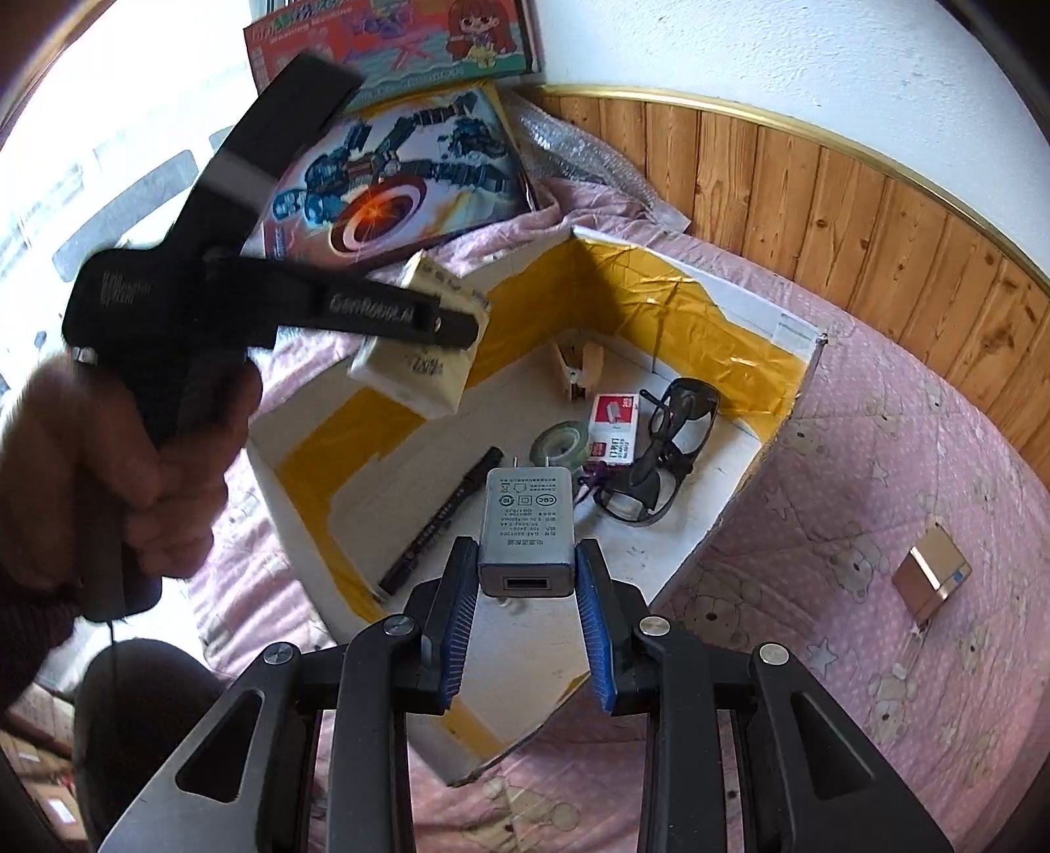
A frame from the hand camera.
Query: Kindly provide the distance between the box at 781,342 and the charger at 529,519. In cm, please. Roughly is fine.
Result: about 22 cm
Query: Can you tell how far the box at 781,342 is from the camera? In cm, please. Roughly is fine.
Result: about 23 cm
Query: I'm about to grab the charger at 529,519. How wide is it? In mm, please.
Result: about 29 mm
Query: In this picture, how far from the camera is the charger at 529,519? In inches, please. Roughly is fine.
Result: about 5 in
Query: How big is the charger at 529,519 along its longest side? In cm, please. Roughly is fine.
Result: about 4 cm
